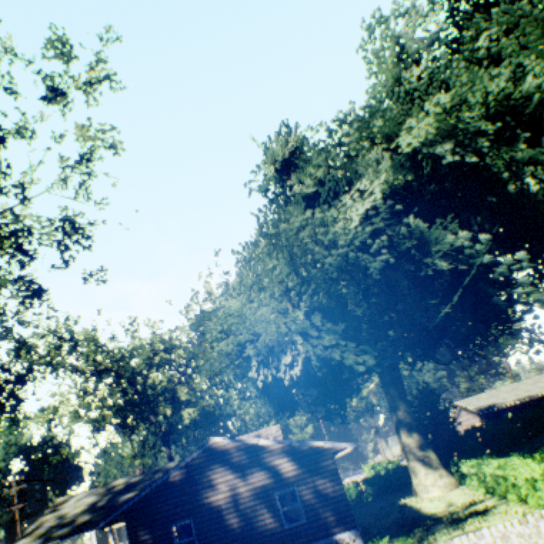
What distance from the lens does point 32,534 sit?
2058 centimetres

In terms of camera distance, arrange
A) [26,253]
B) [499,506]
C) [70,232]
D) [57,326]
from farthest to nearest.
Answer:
[57,326]
[499,506]
[26,253]
[70,232]

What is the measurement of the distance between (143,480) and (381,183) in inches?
794

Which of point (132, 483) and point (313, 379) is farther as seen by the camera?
point (313, 379)

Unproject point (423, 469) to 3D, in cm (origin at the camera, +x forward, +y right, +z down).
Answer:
(2786, 952, 1249)

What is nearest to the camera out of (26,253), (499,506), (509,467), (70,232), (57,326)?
(70,232)

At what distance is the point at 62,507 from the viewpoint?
76.5 feet

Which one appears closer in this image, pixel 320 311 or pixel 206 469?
pixel 206 469

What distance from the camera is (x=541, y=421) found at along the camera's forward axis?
143 ft

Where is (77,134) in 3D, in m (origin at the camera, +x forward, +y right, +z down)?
(16.42, -6.81, -4.69)

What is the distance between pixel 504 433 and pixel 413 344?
25620 mm

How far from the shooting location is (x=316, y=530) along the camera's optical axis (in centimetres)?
1926

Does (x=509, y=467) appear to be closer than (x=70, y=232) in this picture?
No

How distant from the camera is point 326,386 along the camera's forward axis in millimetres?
29325

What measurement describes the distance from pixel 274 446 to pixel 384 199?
13366 mm

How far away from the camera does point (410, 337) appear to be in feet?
82.0

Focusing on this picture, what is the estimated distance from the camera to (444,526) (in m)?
19.6

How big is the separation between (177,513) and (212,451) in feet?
10.3

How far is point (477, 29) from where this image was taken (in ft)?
98.9

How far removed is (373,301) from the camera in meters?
26.6

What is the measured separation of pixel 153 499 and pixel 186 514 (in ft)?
5.73

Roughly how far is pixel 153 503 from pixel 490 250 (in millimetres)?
22313

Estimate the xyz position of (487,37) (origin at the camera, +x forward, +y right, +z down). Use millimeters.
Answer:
(29500, 12732, -13648)
